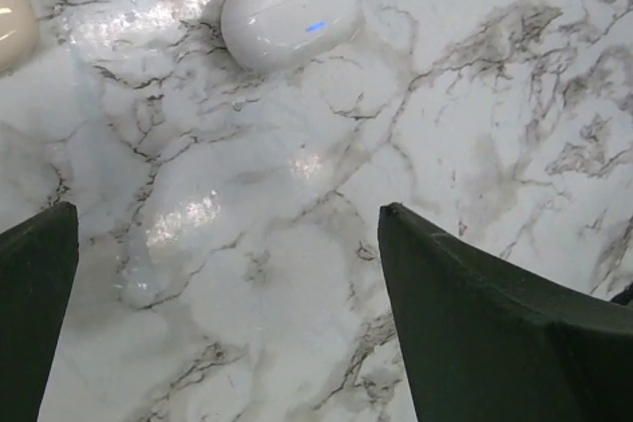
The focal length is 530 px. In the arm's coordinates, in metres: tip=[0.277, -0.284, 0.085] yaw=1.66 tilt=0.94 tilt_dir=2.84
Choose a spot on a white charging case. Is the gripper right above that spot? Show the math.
White charging case: pixel (293, 11)
Going straight down, the gripper lands at: (152, 189)
Error right in the picture ≈ 0.053 m
Error up in the picture ≈ 0.073 m
Picture right, in the arm's axes = (cos(yaw), sin(yaw)) = (cos(1.66), sin(1.66)) = (-0.089, 0.996)
Picture up, in the arm's axes = (-sin(yaw), cos(yaw)) = (-0.996, -0.089)
Move = error right × picture right + error up × picture up = 0.053 × (-0.089, 0.996) + 0.073 × (-0.996, -0.089) = (-0.077, 0.046) m
Goal = tip + move = (0.277, -0.284) + (-0.077, 0.046) = (0.200, -0.238) m
Length of the move = √((-0.077)² + 0.046²) = 0.090 m
Lined up (within 0.02 m)? 0.090 ≥ 0.02, so no
